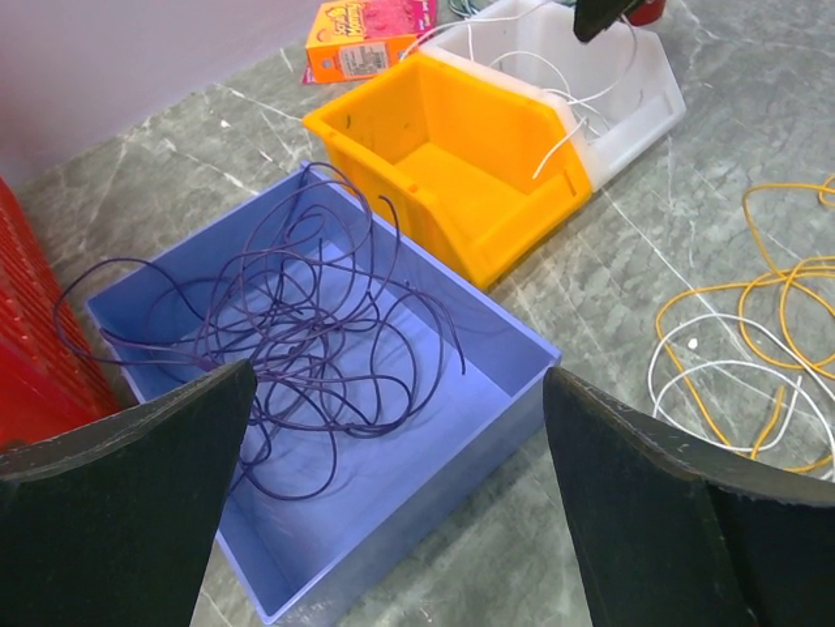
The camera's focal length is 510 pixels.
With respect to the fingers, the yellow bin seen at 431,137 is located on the right.
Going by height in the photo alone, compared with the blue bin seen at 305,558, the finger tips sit higher.
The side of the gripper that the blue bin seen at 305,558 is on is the left.
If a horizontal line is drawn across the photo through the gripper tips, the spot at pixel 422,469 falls below it.
